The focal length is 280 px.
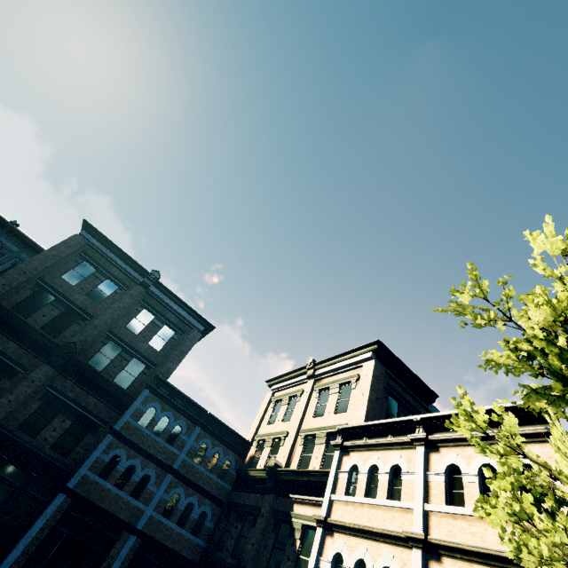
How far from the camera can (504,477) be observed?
14.5ft

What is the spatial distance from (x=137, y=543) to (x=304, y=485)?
8962 mm

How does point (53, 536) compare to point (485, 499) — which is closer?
point (485, 499)

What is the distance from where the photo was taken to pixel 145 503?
1502 cm

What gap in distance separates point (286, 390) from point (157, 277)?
1282 cm

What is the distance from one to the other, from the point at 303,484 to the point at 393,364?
7.92 meters

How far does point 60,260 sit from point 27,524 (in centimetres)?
1377

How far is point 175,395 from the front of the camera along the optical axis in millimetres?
18156

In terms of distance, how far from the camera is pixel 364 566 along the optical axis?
29.0 ft

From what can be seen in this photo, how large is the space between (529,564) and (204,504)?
675 inches

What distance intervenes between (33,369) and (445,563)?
19.5 metres

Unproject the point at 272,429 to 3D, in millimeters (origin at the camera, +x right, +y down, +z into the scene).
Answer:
(-753, 9904, 19266)

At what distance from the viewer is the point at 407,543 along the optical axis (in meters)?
8.20

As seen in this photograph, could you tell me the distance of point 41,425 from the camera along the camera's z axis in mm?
14562

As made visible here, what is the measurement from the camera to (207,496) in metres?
16.7

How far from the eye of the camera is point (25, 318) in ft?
52.4

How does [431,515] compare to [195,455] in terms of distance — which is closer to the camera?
[431,515]

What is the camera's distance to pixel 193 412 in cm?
1833

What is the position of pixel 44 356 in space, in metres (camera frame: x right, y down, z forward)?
(-13.30, 4.02, 15.80)

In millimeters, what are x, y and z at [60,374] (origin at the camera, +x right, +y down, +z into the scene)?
(-12415, 5060, 15797)

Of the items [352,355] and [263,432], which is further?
[263,432]

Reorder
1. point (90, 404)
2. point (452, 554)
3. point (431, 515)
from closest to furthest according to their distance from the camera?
point (452, 554) → point (431, 515) → point (90, 404)

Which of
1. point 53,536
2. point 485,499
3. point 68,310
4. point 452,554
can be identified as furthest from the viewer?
point 68,310
